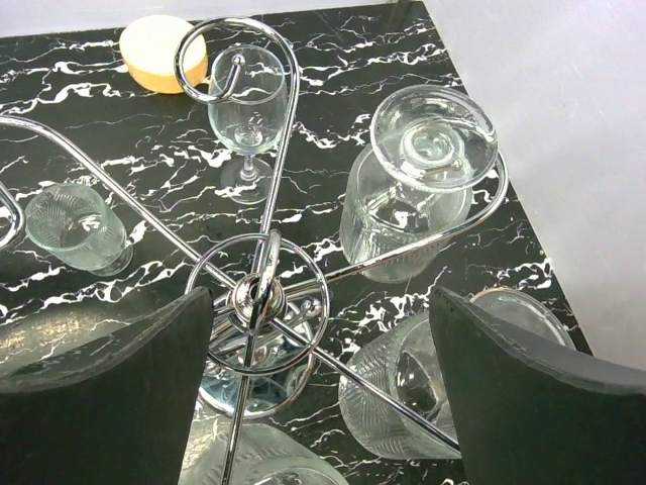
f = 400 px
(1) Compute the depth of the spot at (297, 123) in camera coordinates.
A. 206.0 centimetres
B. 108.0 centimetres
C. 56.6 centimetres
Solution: C. 56.6 centimetres
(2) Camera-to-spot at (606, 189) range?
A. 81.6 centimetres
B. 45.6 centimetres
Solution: B. 45.6 centimetres
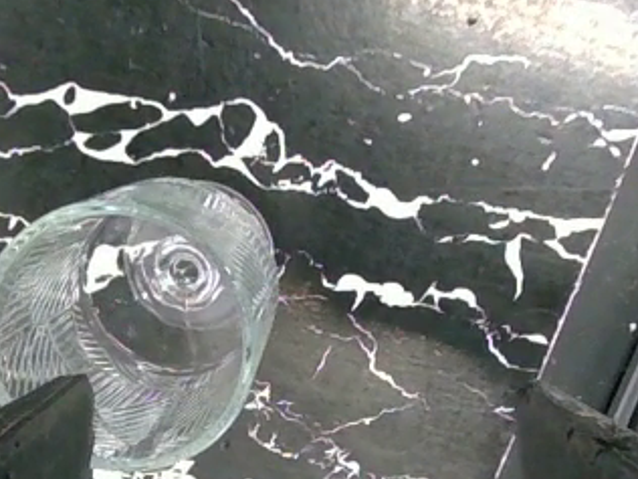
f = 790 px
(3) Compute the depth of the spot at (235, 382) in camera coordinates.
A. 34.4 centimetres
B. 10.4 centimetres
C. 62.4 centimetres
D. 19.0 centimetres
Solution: D. 19.0 centimetres
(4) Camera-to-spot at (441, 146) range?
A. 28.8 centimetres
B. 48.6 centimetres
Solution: A. 28.8 centimetres
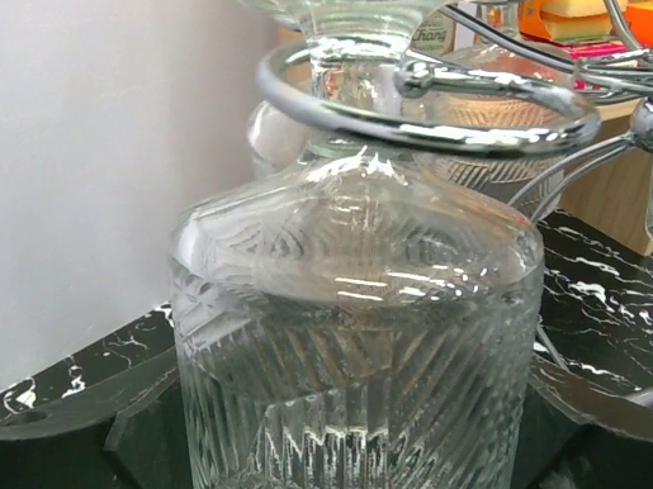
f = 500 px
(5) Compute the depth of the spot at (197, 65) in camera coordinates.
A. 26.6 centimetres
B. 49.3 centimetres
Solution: B. 49.3 centimetres
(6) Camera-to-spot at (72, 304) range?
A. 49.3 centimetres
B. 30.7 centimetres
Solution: A. 49.3 centimetres
